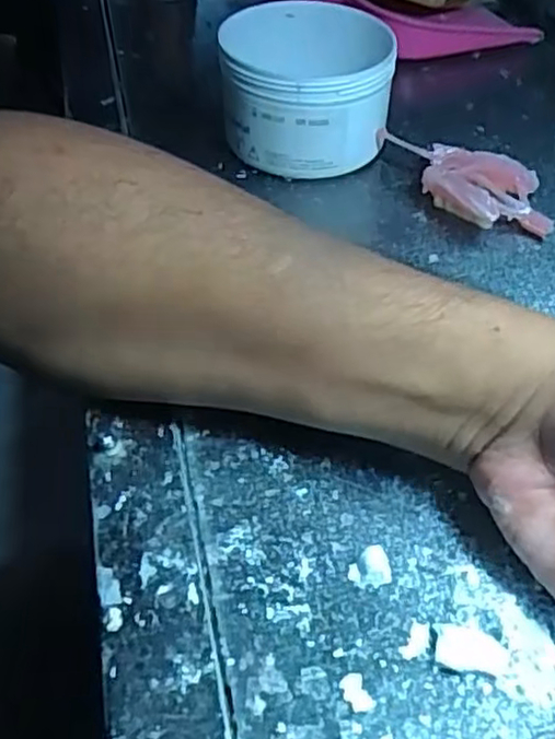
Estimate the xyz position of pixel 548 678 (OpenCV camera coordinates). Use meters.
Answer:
(0.079, 0.089, 0.216)

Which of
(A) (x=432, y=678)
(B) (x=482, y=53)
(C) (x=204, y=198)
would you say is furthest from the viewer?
(B) (x=482, y=53)

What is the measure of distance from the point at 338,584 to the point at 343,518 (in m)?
0.023

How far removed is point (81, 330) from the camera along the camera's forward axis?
0.822 feet

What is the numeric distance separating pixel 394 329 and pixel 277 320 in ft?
0.121

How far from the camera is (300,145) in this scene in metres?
0.360

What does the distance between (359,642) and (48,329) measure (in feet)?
0.467

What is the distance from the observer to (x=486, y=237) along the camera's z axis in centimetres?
35.0

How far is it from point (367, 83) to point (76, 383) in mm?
197

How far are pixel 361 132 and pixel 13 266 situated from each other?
0.196 m

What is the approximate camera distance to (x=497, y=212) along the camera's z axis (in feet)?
1.082

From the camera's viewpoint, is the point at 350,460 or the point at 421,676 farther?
the point at 350,460

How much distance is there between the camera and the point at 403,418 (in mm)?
232

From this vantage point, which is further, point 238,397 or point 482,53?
point 482,53

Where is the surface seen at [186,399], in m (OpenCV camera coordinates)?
(-0.032, 0.010, 0.266)

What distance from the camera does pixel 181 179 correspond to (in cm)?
24.8

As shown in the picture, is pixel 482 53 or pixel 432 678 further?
pixel 482 53

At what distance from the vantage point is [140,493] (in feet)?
0.855

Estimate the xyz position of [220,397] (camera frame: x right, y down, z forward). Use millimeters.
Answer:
(-19, 9, 258)

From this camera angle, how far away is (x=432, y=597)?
233 millimetres

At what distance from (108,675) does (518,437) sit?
13.6 cm

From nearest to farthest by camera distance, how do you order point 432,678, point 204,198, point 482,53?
point 432,678, point 204,198, point 482,53

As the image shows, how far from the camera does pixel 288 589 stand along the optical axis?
0.235 metres
